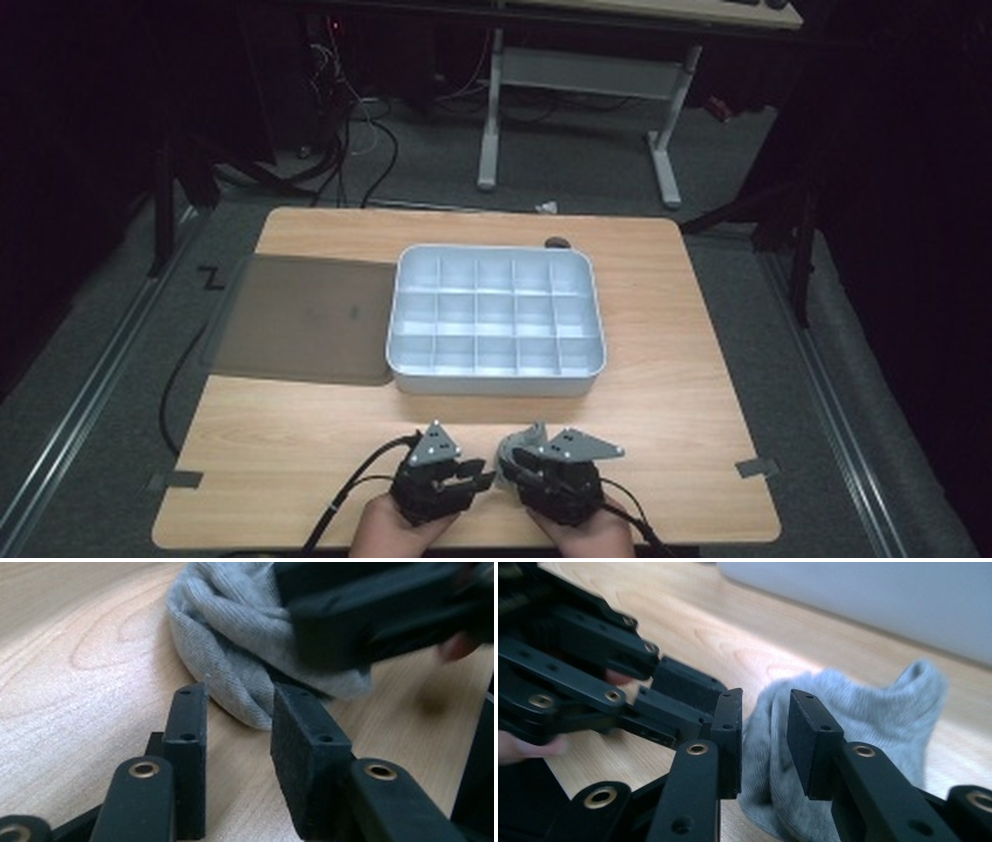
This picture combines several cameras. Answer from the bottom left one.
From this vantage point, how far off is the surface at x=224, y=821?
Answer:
about 11.1 centimeters
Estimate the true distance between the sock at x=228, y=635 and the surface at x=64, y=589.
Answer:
about 7.0 centimeters
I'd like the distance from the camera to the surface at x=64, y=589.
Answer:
about 13.2 centimeters
